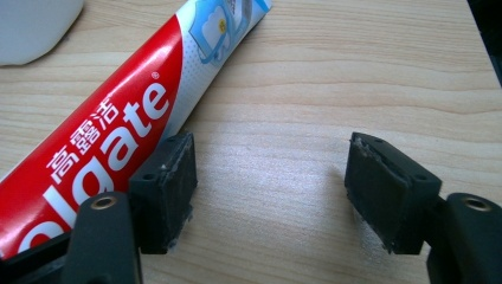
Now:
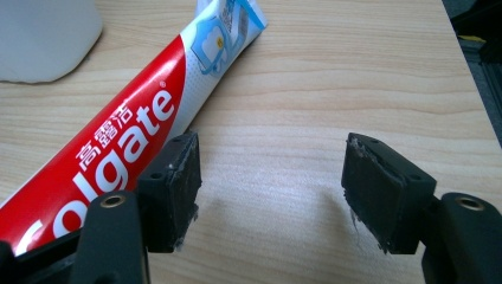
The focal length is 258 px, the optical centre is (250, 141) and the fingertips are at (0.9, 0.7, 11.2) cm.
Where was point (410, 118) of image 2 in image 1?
[429, 118]
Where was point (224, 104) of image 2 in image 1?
[224, 97]
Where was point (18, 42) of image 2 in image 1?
out of view
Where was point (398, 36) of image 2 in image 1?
[415, 24]
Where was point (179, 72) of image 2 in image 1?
[175, 61]
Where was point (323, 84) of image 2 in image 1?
[335, 77]
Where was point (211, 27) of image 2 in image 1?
[212, 7]
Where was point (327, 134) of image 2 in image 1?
[339, 133]
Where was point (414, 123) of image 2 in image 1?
[434, 123]
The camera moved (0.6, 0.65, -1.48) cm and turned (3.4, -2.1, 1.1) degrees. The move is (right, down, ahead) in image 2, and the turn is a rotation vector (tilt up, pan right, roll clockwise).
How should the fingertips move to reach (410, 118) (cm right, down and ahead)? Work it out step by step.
Same point in image 1: (429, 118)
Lens distortion: small
Corrected for the turn = (429, 118) rotated by (-3.4, 2.1, -1.1) degrees = (442, 129)
Parallax in x = 442 − 410 = 32 px
Pixels from centre = 442 − 250 = 192 px
Depth = (focal length × move right − pixels from centre × move ahead) / parallax = (258 × 0.6 − 192 × (-1.48)) / 32 = (154.8 − (-284.16)) / 32 = 438.96 / 32 = 13.7 cm
Right of the camera = (x − centre x) × depth / focal length = (410 − 250) × 13.7 / 258 = 8.5 cm
Down from the camera = (y − centre y) × depth / focal length = (118 − 141) × 13.7 / 258 = -1.2 cm
Offset = (right, down, depth) − fingertips = (8.5, -1.2, 13.7) − (0.9, 0.7, 11.2) = (7.6, -1.9, 2.5) cm
Between the fingers? no
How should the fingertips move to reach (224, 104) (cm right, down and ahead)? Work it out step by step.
Same point in image 1: (224, 97)
Lens distortion: small
Corrected for the turn = (224, 97) rotated by (-3.4, 2.1, -1.1) degrees = (233, 113)
Parallax in x = 233 − 224 = 9 px, too small to triangulate
Estimated depth ≈ 14.5 cm
Right of the camera = (x − centre x) × depth / focal length = (224 − 250) × 14.5 / 258 = -1.5 cm
Down from the camera = (y − centre y) × depth / focal length = (104 − 141) × 14.5 / 258 = -2.1 cm
Offset = (right, down, depth) − fingertips = (-1.5, -2.1, 14.5) − (0.9, 0.7, 11.2) = (-2.4, -2.8, 3.3) cm
Between the fingers? no
